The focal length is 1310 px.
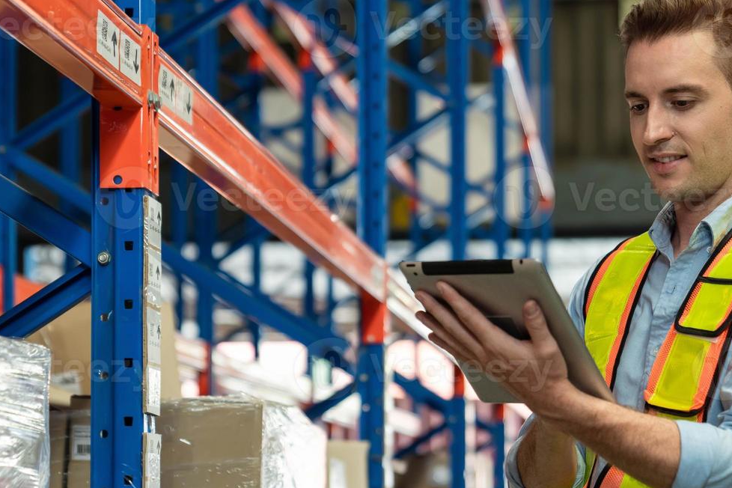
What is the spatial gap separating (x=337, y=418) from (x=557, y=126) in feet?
26.7

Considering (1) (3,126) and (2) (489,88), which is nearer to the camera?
(1) (3,126)

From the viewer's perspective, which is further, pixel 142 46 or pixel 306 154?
pixel 306 154

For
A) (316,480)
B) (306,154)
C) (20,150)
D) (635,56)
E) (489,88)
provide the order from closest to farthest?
(635,56)
(316,480)
(20,150)
(306,154)
(489,88)

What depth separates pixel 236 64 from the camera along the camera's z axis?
18.4 meters

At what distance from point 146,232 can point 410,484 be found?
705 cm

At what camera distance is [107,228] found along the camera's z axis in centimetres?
271

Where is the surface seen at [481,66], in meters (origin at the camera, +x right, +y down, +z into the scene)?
(1.59, -2.44, 17.93)

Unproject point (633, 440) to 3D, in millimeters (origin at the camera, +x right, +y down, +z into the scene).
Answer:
(413, 303, 2024)

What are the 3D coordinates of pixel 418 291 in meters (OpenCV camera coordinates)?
(0.09, 0.08, 2.15)

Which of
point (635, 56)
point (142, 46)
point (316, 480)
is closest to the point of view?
point (635, 56)

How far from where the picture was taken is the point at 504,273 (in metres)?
2.01

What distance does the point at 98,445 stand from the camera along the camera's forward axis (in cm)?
266

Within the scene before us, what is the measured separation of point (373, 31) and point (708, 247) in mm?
3431

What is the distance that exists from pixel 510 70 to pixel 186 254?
5.15 m

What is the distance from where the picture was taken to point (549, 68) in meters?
16.0

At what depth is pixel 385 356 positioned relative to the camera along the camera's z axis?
5469mm

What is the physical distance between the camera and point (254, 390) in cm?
933

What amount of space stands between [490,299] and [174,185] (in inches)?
241

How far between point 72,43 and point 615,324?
3.70ft

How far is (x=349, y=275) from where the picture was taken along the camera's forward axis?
4980 mm

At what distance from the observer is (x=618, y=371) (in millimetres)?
2381

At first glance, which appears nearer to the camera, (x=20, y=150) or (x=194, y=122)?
(x=194, y=122)
